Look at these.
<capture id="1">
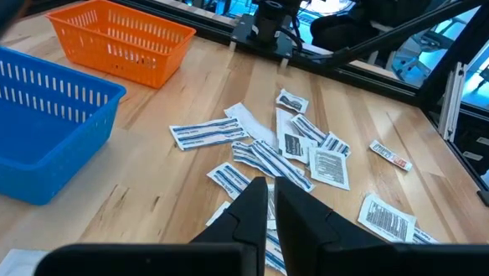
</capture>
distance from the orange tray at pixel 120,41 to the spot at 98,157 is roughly 151 millimeters
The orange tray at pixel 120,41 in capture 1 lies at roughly 325 millimeters from the camera.
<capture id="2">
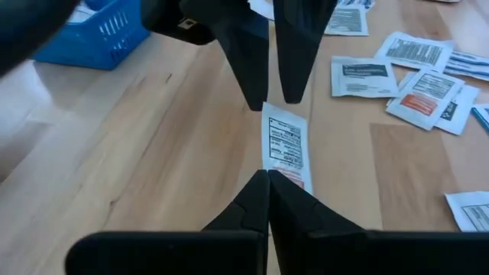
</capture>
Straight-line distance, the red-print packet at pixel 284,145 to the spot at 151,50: 231 millimeters.
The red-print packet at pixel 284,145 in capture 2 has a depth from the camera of 121 millimeters.
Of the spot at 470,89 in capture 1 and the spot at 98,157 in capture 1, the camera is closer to the spot at 98,157 in capture 1.
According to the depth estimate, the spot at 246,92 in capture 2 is 135 millimeters from the camera.
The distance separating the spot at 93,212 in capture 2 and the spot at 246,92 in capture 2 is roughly 124 millimeters.
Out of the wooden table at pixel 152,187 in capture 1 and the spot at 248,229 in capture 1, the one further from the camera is the wooden table at pixel 152,187 in capture 1.
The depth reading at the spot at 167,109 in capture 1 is 338 millimeters.
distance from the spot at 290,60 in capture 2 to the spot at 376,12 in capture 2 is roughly 239 millimeters
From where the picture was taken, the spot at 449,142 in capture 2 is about 164 millimeters away.
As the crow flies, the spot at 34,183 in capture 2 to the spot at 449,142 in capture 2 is 292 millimeters.
